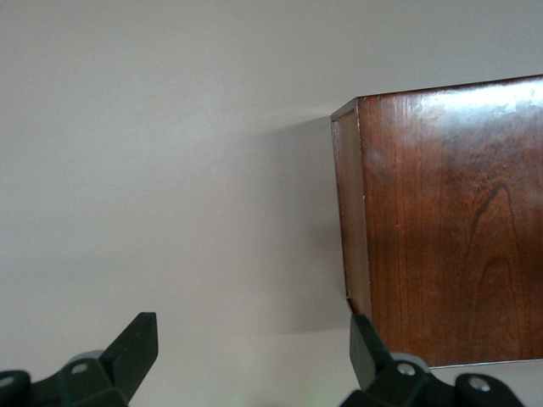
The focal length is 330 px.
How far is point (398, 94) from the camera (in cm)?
36.1
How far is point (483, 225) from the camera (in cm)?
38.4
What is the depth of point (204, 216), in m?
0.611
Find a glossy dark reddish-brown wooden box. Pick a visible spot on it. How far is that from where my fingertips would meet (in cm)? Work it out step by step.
Where the fingertips would meet: at (253, 331), depth: about 16.4 cm
Glossy dark reddish-brown wooden box: at (450, 220), depth: about 38.4 cm
Forward = object depth - fingertip depth = 38.4 - 16.4 = 22.0 cm
Right of the fingertips: about 21.7 cm
Down from the fingertips: about -4.6 cm
Straight-line distance = sqrt(forward^2 + right^2 + down^2) = sqrt(22.0^2 + 21.7^2 + (-4.6)^2) = 31.2 cm
